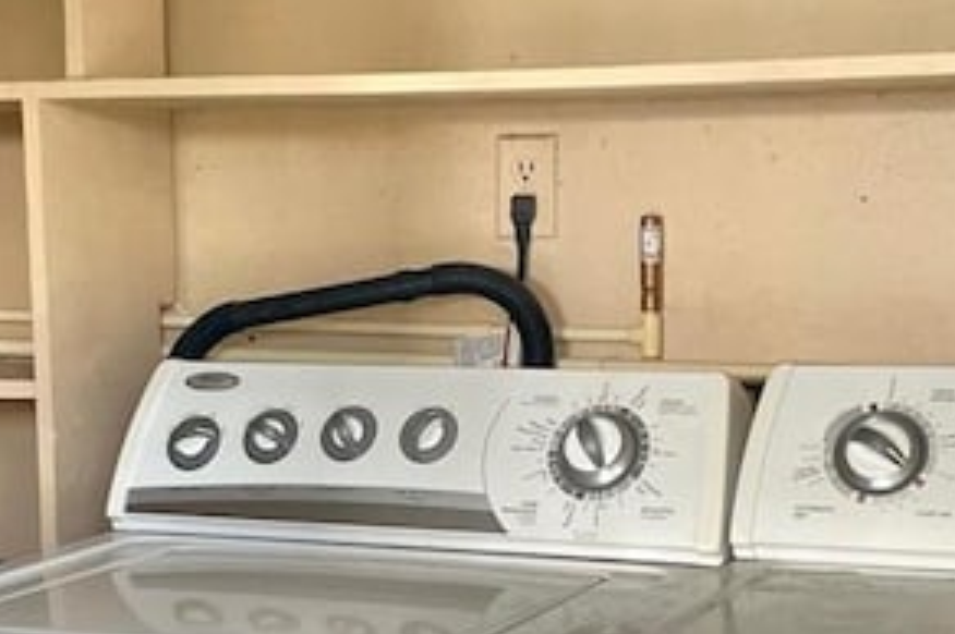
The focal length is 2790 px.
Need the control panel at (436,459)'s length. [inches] I make the control panel at (436,459) about 25.7 in.
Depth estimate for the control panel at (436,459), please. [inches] Estimated at 116.6 in.
